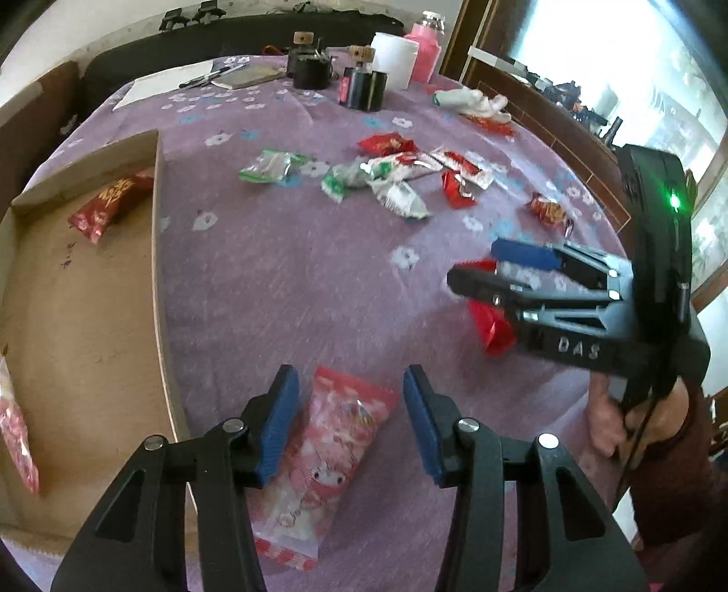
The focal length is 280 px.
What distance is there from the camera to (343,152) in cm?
24.3

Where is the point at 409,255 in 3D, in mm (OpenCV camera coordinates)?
(40, -30, 188)

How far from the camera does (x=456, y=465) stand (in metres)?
0.063

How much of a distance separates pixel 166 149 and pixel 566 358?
1.168 ft

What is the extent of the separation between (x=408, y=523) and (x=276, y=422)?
0.284 ft

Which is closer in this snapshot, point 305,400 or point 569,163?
point 305,400

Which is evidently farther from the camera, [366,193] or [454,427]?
[366,193]

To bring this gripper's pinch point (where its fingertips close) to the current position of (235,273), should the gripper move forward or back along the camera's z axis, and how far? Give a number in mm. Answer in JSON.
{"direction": "forward", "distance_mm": 26}

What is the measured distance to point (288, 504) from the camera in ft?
0.325

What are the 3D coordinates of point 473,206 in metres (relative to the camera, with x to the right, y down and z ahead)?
(0.117, -0.089, 0.238)

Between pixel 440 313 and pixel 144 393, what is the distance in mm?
176

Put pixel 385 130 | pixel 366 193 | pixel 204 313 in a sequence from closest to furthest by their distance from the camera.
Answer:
pixel 204 313, pixel 366 193, pixel 385 130

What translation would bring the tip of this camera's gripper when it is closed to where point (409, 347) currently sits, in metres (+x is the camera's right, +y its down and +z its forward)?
(0.033, -0.008, 0.022)

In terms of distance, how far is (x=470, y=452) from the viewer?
64 mm

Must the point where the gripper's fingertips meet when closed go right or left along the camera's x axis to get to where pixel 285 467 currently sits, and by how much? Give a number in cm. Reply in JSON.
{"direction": "left", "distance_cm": 2.8}

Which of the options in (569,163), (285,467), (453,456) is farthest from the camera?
(569,163)

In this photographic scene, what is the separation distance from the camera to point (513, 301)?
126mm

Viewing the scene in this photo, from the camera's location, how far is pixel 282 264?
0.165 m

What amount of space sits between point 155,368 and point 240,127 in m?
0.254

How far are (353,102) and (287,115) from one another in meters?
0.089

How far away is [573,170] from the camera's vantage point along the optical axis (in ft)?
2.215

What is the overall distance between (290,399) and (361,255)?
0.106 meters

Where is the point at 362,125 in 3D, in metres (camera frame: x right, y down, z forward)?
(0.014, -0.201, 0.281)

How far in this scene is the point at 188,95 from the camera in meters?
0.297

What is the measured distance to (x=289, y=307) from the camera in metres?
0.152

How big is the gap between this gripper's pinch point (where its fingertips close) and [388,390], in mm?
23

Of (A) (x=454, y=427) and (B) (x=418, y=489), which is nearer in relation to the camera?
(A) (x=454, y=427)
